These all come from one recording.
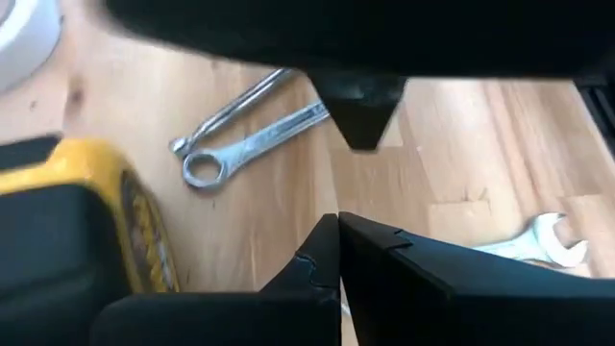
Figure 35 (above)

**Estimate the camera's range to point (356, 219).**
~9.9 cm

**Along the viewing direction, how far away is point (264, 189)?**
~15.2 cm

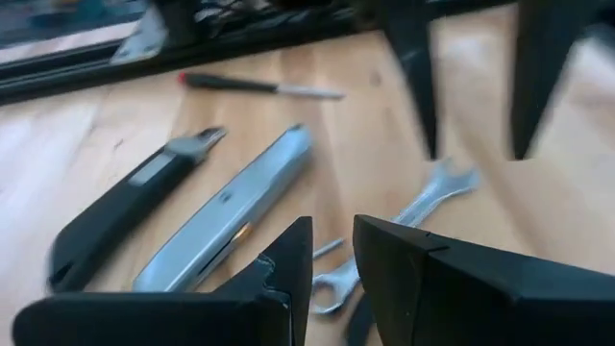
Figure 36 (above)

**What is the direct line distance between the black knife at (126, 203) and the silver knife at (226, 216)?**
~7.1 cm

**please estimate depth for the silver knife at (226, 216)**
~18.1 cm

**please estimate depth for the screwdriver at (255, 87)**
~28.8 cm

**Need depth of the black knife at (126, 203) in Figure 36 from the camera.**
~19.7 cm

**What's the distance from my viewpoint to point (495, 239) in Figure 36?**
~16.3 cm

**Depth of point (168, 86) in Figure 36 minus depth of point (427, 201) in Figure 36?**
~14.2 cm

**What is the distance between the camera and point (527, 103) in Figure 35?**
~20.3 cm

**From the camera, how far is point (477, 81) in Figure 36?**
~24.9 cm

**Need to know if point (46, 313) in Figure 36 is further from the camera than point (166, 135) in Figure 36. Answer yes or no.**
no

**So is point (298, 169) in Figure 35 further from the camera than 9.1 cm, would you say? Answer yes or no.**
yes

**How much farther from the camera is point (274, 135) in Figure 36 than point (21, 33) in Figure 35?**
9.9 cm

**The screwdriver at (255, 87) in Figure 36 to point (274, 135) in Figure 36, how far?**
~6.9 cm

